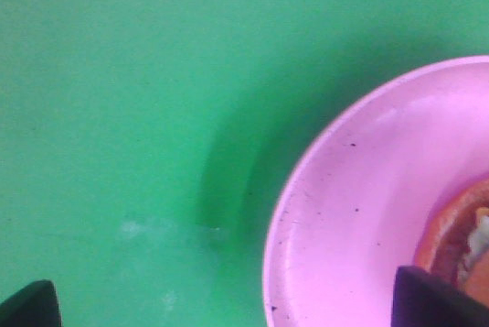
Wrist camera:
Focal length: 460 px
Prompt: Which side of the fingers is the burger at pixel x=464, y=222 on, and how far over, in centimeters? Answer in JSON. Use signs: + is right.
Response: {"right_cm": 13.0}

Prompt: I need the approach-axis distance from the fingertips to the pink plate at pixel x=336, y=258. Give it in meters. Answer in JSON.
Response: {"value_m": 0.113}

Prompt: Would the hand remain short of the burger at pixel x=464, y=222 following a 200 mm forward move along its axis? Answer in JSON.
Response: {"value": false}

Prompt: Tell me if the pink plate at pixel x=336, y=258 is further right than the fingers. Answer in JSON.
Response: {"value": true}

